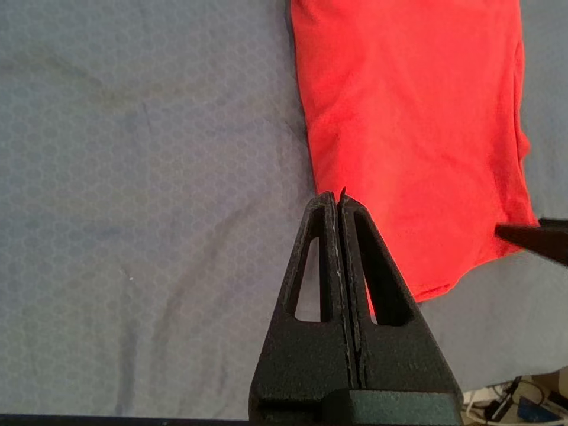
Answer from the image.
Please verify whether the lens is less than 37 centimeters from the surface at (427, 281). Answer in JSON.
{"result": true}
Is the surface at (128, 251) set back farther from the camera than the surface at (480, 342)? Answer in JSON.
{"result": false}
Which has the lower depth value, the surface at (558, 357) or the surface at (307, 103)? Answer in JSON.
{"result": "surface at (307, 103)"}
